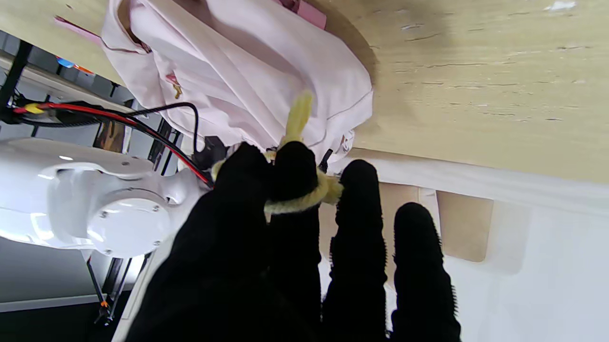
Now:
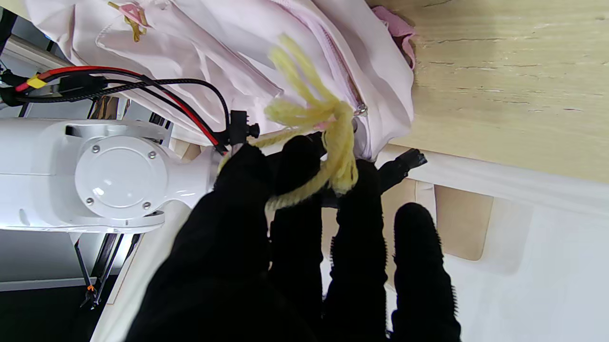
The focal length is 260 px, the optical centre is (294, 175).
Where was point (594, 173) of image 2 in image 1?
[585, 175]
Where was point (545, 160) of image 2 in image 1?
[539, 164]
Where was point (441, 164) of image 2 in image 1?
[442, 170]
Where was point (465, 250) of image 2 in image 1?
[468, 252]
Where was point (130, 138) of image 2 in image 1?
moved
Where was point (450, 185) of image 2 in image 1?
[450, 190]
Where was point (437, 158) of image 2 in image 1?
[437, 165]
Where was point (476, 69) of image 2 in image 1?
[464, 88]
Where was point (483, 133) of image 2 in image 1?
[477, 142]
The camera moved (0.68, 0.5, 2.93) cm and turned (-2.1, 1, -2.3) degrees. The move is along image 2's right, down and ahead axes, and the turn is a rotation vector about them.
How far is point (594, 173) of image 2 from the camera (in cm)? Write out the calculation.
Match in image 1: (585, 175)
Lens distortion: too large to triangulate
Estimated depth ≈ 34.4 cm
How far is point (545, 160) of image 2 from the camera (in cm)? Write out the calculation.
Match in image 1: (539, 164)
Lens distortion: small
With the camera's turn undone = (539, 164) rotated by (2.1, -1, 2.3) degrees = (531, 164)
Disparity in x = 531 - 545 = -14 px
Pixels from centre = 531 - 294 = 237 px
Depth = (focal length × move right - pixels from centre × move ahead) / disparity = (260 × 0.68 - 237 × 2.93) / (-14) = (176.8 - 694.41) / (-14) = -517.61 / (-14) = 37.0 cm
